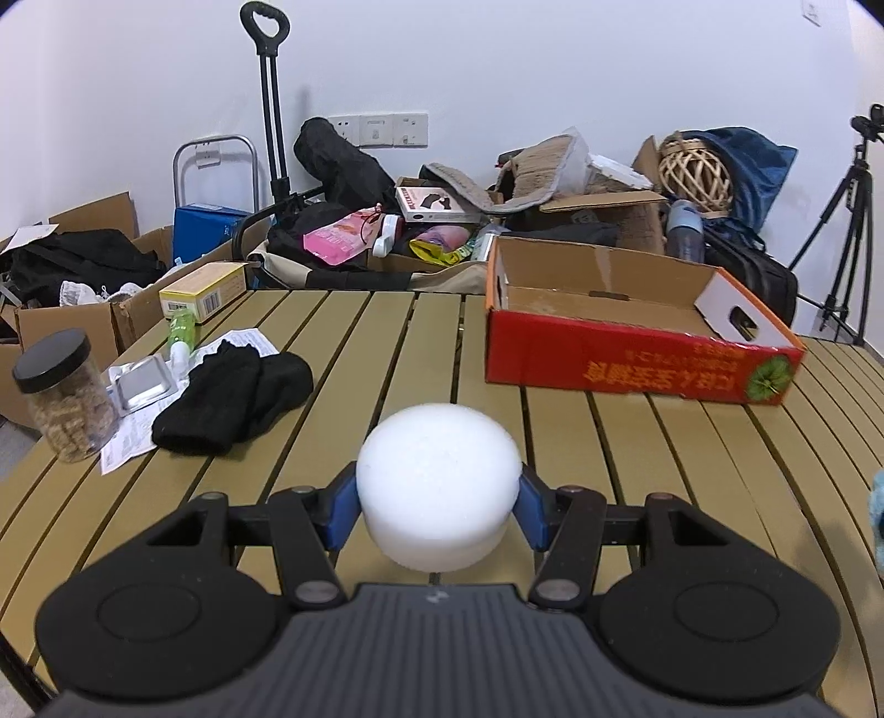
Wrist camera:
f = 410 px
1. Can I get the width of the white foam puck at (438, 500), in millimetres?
52
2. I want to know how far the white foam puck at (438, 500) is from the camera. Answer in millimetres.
119
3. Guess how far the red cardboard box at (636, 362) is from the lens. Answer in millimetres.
327
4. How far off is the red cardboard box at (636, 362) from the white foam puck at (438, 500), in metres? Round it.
0.27
